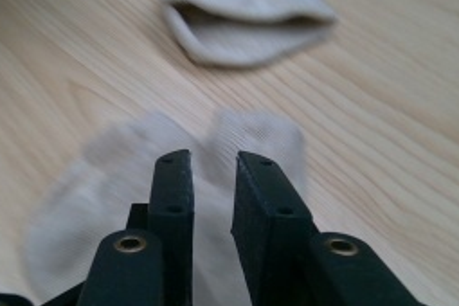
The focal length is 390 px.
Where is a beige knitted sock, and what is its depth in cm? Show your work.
Position in the image: (243, 15)
Opposite edges: (162, 10), (330, 10)
Apparent span = 330 - 162 = 168 px
Physical span ~ 8.7 cm
Distance = focal length * physical span / apparent span = 390 * 8.7 / 168 = 20.2 cm
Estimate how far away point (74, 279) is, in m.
0.133
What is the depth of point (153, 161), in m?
0.164
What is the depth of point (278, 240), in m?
0.074
